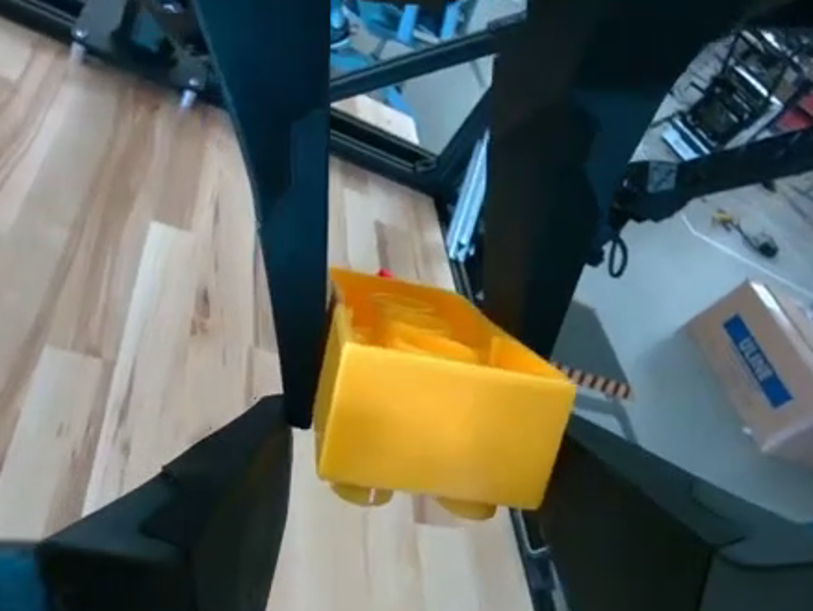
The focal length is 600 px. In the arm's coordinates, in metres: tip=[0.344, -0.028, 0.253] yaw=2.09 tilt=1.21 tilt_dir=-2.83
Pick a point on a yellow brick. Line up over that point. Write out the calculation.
Yellow brick: pixel (437, 402)
Spot straight below the gripper: (419, 428)
Error right in the picture ≈ -0.013 m (measured parallel to the ground, though from here the point appears right of the landing spot)
Error up in the picture ≈ -0.015 m (measured parallel to the ground, though from here the point appears above the landing spot)
Picture right, in the arm's axes = (cos(yaw), sin(yaw)) = (cos(2.09), sin(2.09)) = (-0.496, 0.868)
Picture up, in the arm's axes = (-sin(yaw), cos(yaw)) = (-0.868, -0.496)
Move = error right × picture right + error up × picture up = -0.013 × (-0.496, 0.868) + (-0.015) × (-0.868, -0.496) = (0.019, -0.004) m
Goal = tip + move = (0.344, -0.028) + (0.019, -0.004) = (0.363, -0.032) m
Distance to move = √(0.019² + (-0.004)²) = 0.019 m
Lined up already (within 0.02 m)? 0.019 < 0.02, so yes
